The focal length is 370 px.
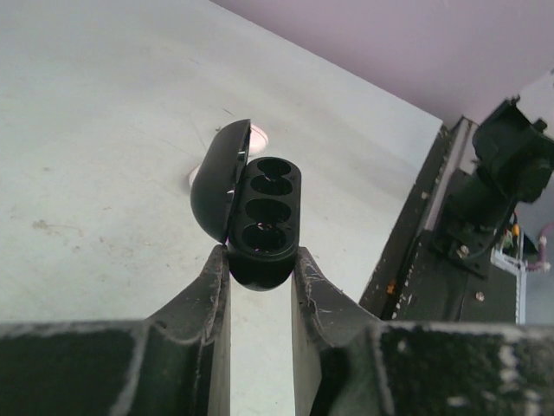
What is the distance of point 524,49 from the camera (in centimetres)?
62.1

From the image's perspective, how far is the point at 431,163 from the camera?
0.578 metres

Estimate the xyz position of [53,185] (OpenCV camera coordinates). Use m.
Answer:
(-0.212, -0.021, 0.348)

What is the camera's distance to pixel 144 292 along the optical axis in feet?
0.990

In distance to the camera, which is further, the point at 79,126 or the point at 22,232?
the point at 79,126

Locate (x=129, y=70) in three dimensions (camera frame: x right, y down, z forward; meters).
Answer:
(-0.207, -0.192, 0.517)

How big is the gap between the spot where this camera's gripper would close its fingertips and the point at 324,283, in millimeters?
52

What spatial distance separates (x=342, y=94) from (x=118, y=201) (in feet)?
1.450

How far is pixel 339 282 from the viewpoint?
365mm

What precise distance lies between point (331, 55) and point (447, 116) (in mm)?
265

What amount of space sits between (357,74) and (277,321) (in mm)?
613

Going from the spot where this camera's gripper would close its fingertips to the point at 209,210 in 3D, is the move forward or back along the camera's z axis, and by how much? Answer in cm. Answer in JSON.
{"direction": "back", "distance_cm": 3.5}

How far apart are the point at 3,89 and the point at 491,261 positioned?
1.972 feet

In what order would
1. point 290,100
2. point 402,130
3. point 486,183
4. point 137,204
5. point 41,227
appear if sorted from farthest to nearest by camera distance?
1. point 402,130
2. point 290,100
3. point 486,183
4. point 137,204
5. point 41,227

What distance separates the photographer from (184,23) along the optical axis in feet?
2.214

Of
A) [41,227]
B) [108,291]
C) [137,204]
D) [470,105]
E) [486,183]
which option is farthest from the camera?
[470,105]

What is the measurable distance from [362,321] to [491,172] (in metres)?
0.407

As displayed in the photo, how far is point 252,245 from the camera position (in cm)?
12.0

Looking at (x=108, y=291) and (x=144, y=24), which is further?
(x=144, y=24)

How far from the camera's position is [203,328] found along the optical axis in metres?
0.071

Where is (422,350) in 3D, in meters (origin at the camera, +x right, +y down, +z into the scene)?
(0.013, 0.013, 0.033)

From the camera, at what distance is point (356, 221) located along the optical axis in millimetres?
433

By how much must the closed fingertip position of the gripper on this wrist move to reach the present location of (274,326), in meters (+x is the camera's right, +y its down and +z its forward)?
(0.002, 0.081, 0.163)

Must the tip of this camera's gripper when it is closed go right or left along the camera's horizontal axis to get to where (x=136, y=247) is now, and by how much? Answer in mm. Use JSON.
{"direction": "left", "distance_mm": 121}

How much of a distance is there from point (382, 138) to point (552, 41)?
321 mm

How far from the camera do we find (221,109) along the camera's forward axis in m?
0.513
